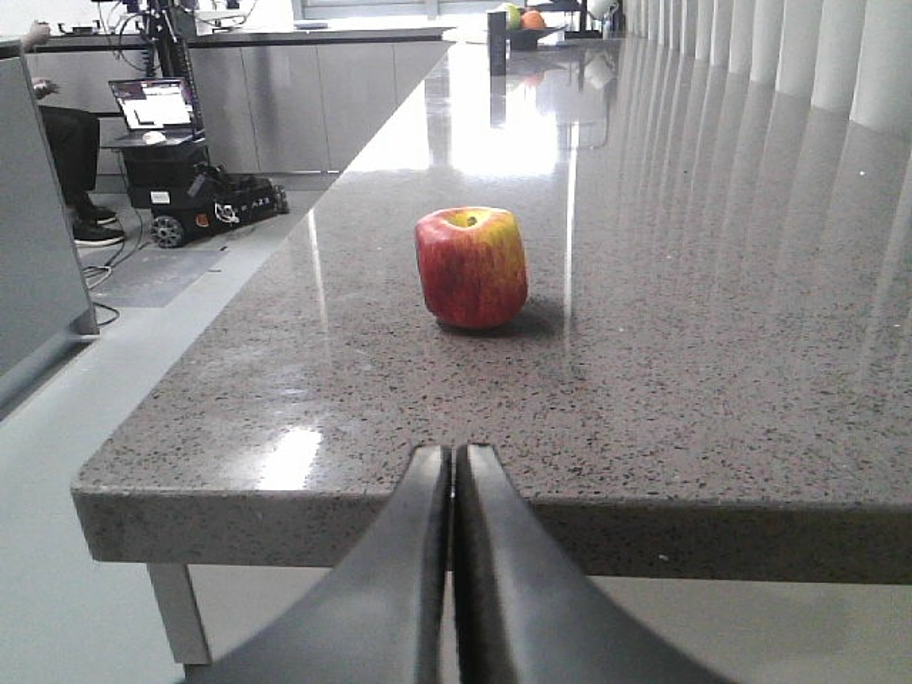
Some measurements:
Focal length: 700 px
| the apple width estimate (inches) | 2.4 |
| the apple z-depth (inches) | 15.3 |
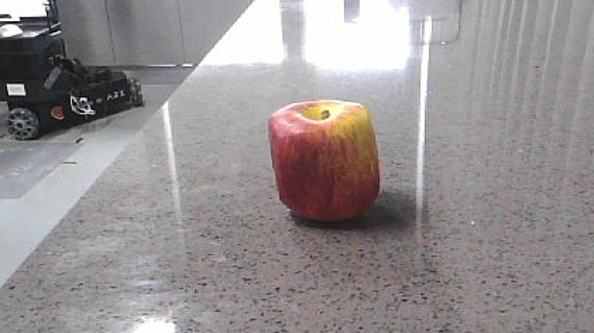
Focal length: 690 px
| the apple z-depth (inches) | 15.3 |
